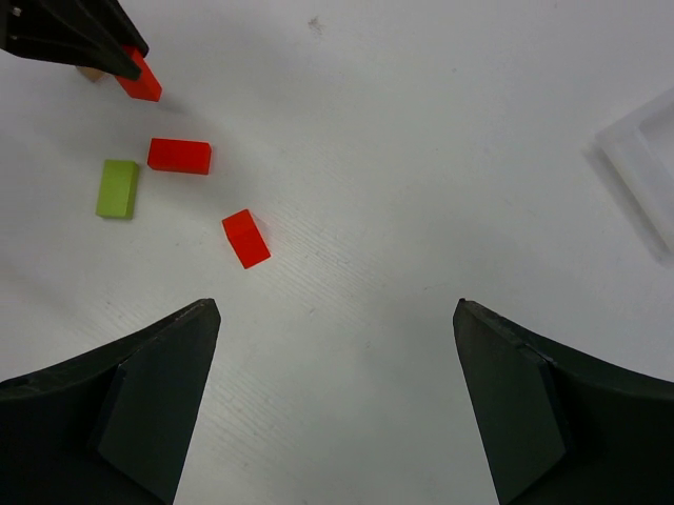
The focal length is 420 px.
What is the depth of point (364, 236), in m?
0.359
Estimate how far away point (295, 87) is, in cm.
38.3
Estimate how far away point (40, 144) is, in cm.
36.4
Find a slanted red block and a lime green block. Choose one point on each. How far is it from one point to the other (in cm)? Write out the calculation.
Slanted red block: at (145, 88), depth ≈ 32.5 cm
Lime green block: at (116, 194), depth ≈ 34.6 cm
Difference across the image ≈ 8.7 cm
Depth difference = 34.6 - 32.5 = 2.1 cm
Distance = sqrt(difference across the image^2 + depth difference^2) = sqrt(8.7^2 + 2.1^2) = 8.9 cm
